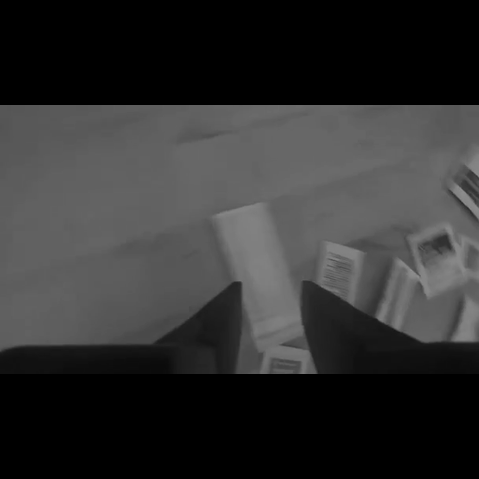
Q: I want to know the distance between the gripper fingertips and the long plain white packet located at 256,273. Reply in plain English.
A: It's 1.9 in.
